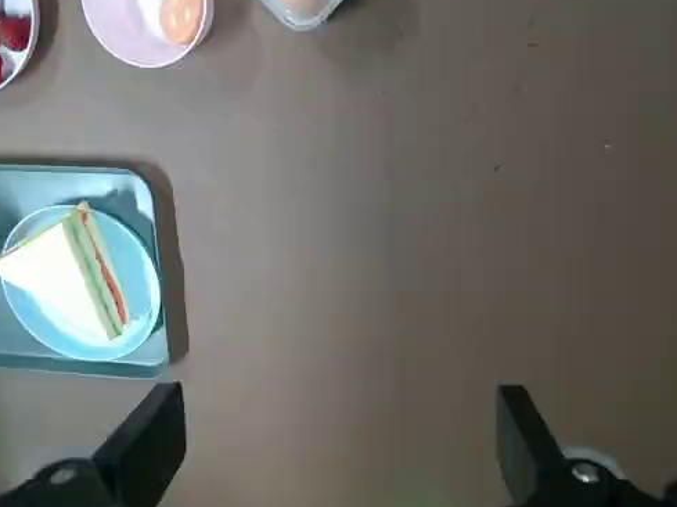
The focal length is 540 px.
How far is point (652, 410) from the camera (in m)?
0.571
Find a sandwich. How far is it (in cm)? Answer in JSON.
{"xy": [75, 270], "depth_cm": 53.6}
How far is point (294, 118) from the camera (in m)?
0.532
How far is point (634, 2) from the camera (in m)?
0.467
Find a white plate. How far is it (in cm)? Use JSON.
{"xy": [39, 322], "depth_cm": 60.8}
